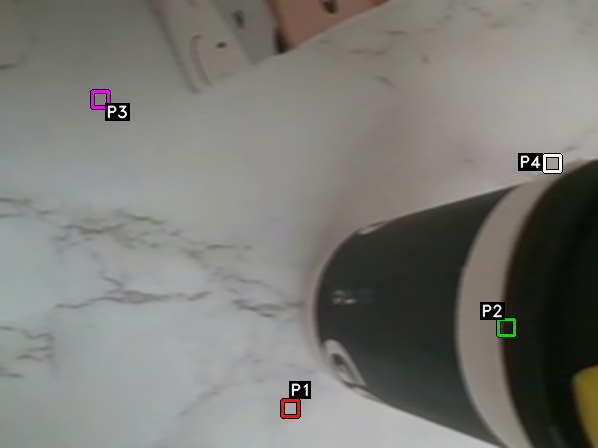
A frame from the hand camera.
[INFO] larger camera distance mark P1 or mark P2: mark P1
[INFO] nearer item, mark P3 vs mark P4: mark P3
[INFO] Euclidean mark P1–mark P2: 11.7 cm
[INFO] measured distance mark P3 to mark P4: 21.1 cm
